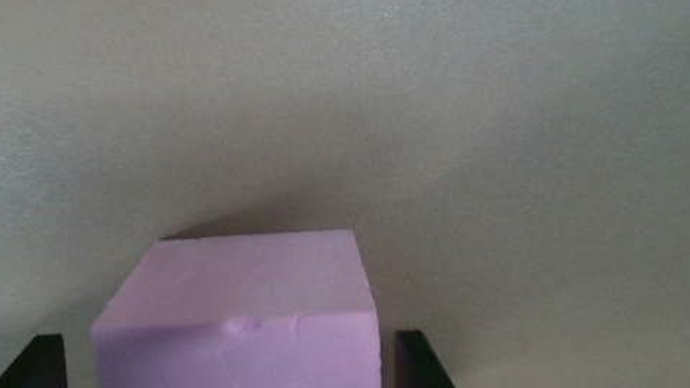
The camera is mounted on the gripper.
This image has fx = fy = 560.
my fingertips and the tabled pink block at pixel x=243, y=365: how far apart? Reply in plain English. Answer: I'd put it at 5.0cm.
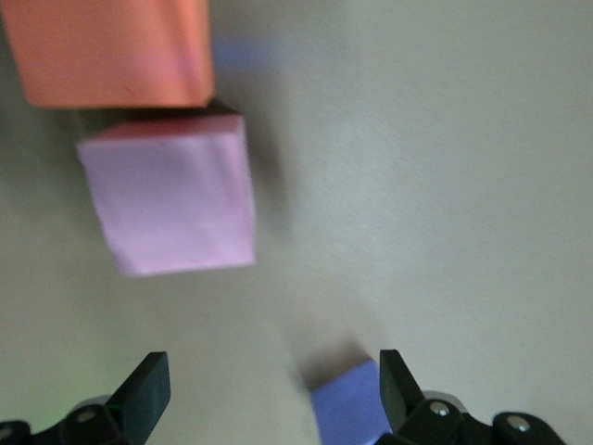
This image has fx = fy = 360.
my fingertips and the purple block at pixel x=349, y=410: how far apart? Reply in plain English. Answer: I'd put it at 12.7cm.
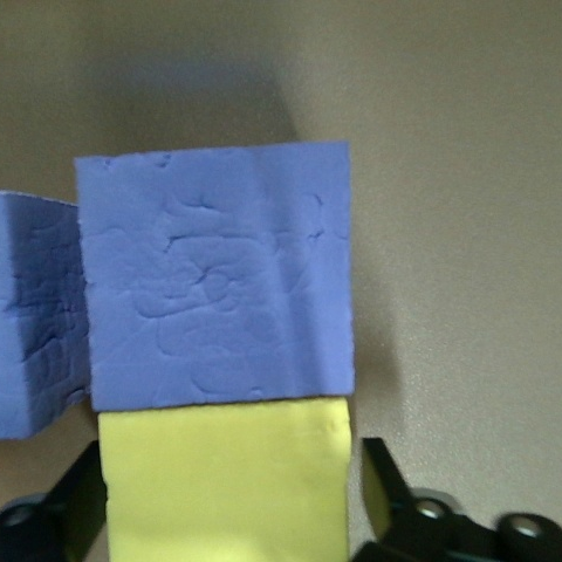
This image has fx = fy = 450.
my fingertips and the purple block at pixel x=214, y=275: how far apart? Reply in plain English. Answer: I'd put it at 8.6cm.
